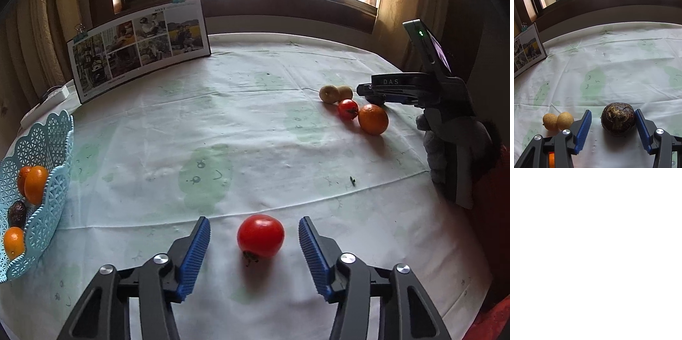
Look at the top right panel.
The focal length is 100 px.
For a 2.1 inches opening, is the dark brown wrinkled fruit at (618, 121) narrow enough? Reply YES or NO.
YES
